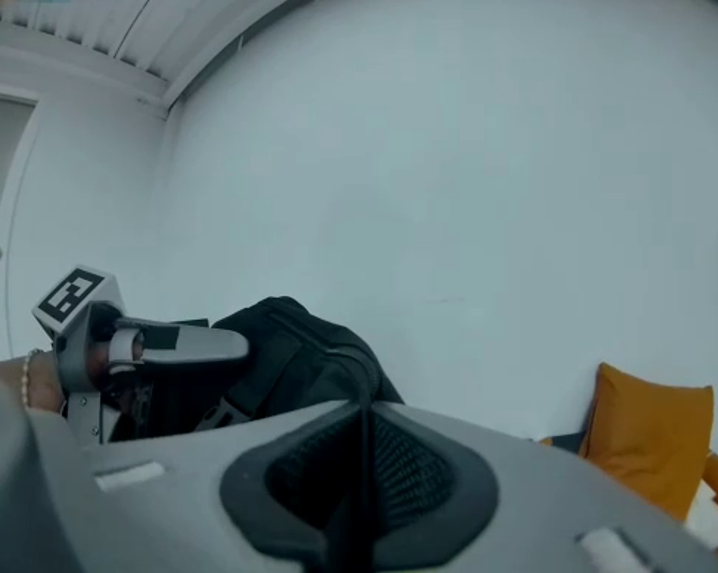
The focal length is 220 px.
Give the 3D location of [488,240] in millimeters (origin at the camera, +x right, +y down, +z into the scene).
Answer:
(305, -109, 475)

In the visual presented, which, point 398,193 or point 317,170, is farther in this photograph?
point 317,170

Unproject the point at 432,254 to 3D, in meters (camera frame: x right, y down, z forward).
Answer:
(0.182, -0.081, 0.531)

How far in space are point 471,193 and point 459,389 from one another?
19.25 inches

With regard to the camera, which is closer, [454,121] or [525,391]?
[525,391]

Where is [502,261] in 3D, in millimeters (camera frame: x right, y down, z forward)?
(332, -60, 462)

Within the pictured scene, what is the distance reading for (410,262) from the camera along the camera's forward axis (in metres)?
0.555

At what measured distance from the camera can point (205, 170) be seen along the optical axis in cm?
98.3

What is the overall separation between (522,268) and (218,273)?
3.578ft

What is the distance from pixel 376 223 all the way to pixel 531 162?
1.414 feet

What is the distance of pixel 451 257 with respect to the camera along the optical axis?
512 millimetres

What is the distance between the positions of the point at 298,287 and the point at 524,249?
25.18 inches

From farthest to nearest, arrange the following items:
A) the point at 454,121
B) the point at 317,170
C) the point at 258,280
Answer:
the point at 258,280, the point at 317,170, the point at 454,121

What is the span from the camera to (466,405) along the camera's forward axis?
0.486 metres

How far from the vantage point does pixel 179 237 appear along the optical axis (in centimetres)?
106.9

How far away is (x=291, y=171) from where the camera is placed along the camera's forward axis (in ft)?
2.379

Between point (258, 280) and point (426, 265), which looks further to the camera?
point (258, 280)

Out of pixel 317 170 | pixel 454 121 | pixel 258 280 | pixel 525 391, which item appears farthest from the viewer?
pixel 258 280

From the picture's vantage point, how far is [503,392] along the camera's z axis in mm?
450

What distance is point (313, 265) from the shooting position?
679 mm

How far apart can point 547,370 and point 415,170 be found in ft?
1.986

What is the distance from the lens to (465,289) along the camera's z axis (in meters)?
0.499

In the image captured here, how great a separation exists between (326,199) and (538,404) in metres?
0.812
